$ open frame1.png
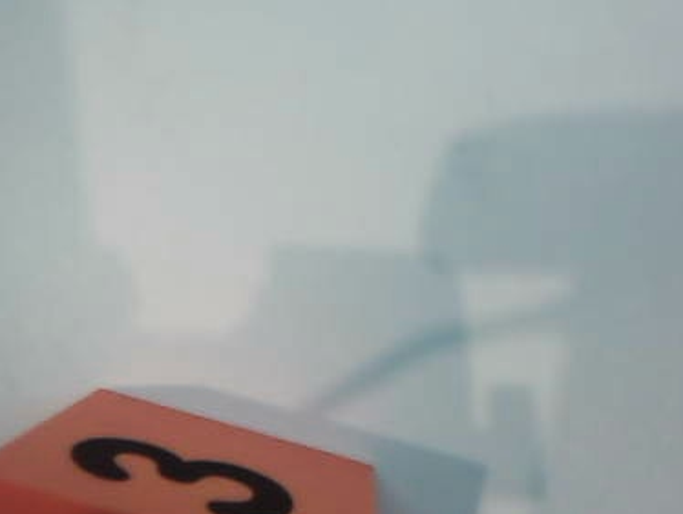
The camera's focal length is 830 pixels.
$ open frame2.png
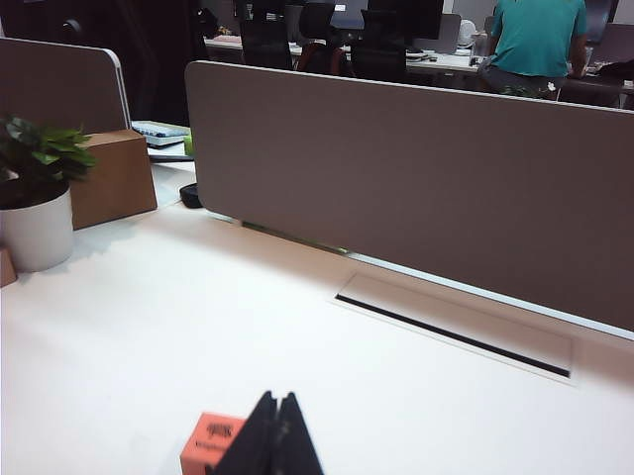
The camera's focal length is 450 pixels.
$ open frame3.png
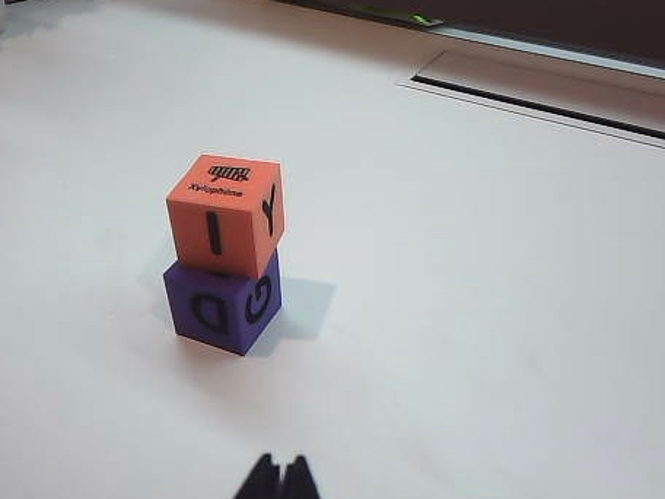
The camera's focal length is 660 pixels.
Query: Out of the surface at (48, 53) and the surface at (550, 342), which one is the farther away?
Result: surface at (48, 53)
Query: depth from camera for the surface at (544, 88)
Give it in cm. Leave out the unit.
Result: 69.6
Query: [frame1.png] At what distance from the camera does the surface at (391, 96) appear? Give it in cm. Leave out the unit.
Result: 14.0
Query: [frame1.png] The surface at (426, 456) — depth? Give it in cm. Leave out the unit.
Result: 14.2
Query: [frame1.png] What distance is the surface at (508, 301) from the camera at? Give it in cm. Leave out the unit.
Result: 14.1
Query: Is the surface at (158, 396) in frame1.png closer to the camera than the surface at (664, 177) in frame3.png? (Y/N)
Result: Y
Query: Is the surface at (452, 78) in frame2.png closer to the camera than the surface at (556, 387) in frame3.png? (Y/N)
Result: N
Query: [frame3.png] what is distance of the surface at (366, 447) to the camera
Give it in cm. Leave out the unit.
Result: 35.9
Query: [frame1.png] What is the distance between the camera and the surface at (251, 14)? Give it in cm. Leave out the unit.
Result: 14.0
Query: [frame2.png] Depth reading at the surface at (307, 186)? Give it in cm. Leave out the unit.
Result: 86.6
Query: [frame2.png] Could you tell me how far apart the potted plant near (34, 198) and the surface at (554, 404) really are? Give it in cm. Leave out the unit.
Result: 91.0
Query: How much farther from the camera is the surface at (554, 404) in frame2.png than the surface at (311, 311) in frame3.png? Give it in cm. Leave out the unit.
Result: 15.1
